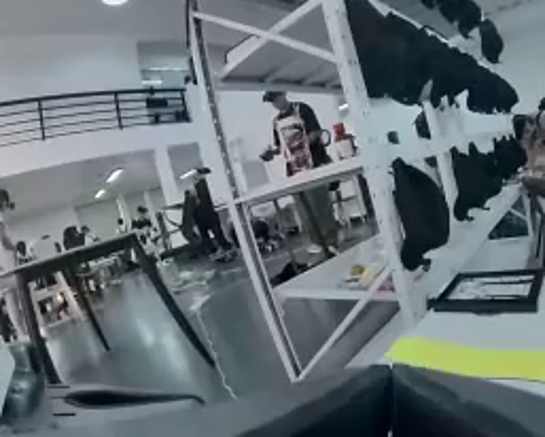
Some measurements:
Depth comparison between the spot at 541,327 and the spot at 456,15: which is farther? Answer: The spot at 456,15.
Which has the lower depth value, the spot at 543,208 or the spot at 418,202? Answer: The spot at 418,202.
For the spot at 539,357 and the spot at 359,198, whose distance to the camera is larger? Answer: The spot at 359,198.
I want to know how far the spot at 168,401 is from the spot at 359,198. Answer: Approx. 4154 millimetres.
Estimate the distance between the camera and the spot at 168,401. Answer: Approx. 208 millimetres.
